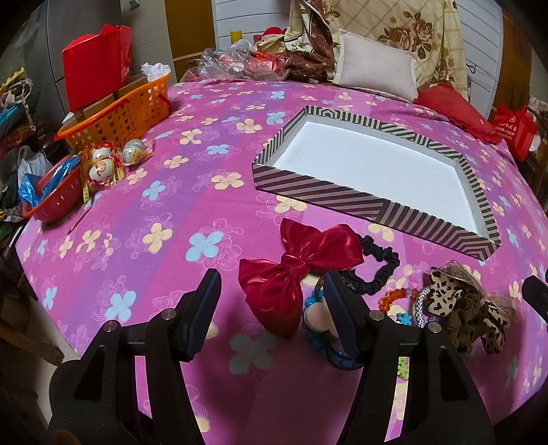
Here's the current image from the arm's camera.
(1) What is the depth value of the point at <139, 288>?
a) 17.2 cm b) 31.5 cm c) 9.3 cm d) 57.8 cm
Solution: a)
(2) What's the distance to the point at <90, 199> from the camera position?
a) 26.5 cm b) 15.1 cm c) 8.6 cm d) 46.5 cm
Solution: a)
(3) Is the camera more than 20 cm away from the point at <185, 369>?
a) No b) Yes
Solution: a)
(4) Who's farther from the camera here, the point at <386, 293> or the point at <246, 90>?
a) the point at <246, 90> b) the point at <386, 293>
Solution: a)
(5) Tell me the distance from the camera to the point at <193, 319>.
a) 3.6 cm b) 7.6 cm
Solution: b)
(6) What's the depth of the point at <395, 100> in this frame?
a) 110.3 cm b) 229.7 cm c) 53.0 cm
Solution: c)
(7) What is the Euclidean distance between the point at <185, 369> and the point at <90, 199>?
a) 108.6 cm b) 48.5 cm c) 32.4 cm d) 72.5 cm
Solution: c)
